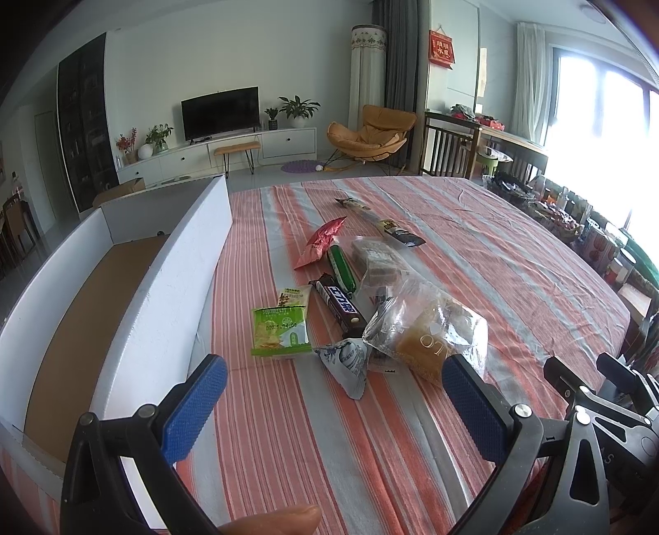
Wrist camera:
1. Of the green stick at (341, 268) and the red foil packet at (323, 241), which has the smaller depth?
the green stick
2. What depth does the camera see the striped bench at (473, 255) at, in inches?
15.2 in
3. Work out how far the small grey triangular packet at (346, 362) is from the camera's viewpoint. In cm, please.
19.8 cm
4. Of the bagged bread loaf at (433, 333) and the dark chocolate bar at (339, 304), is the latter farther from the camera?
yes
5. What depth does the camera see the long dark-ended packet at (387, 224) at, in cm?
40.8 cm
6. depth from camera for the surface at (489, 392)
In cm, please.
7.2 cm
